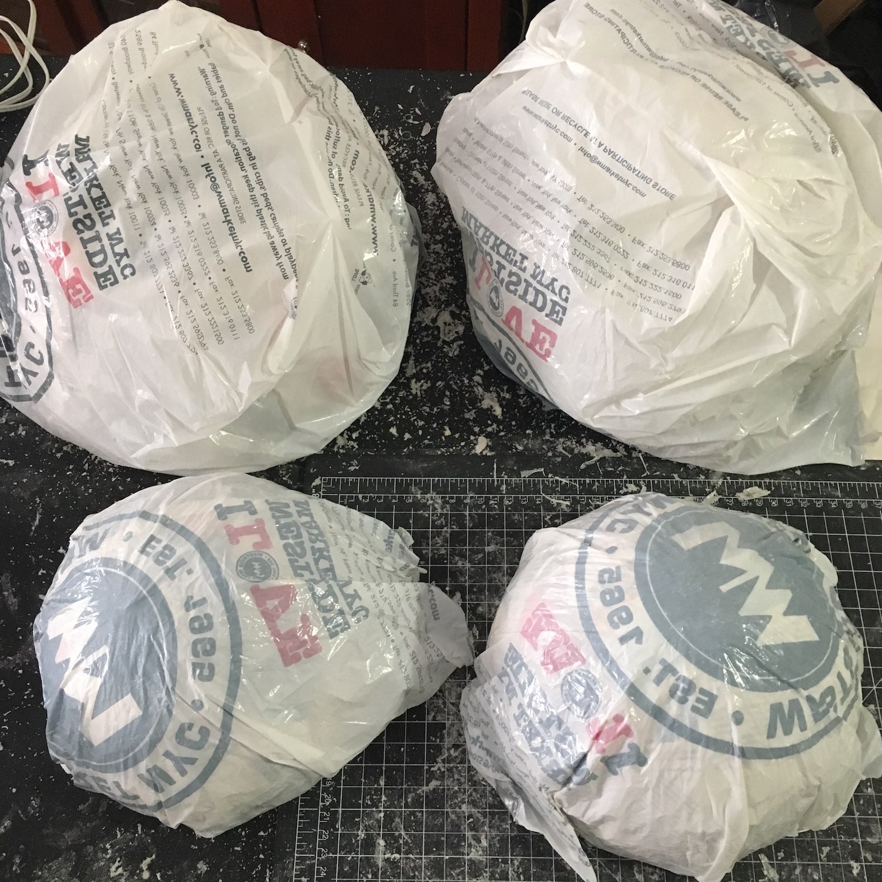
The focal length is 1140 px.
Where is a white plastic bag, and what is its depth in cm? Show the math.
Pixel: (232, 647)
Edges: (45, 689), (447, 597)
Size in the image = √((447 - 45)² + (689 - 597)²) = 412 px
Physical size ≈ 22.0 cm
Distance = focal length × physical size / size in the image = 1140 × 22.0 / 412 = 60.9 cm
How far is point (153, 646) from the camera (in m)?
0.583
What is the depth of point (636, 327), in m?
0.655
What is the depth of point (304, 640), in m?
0.609
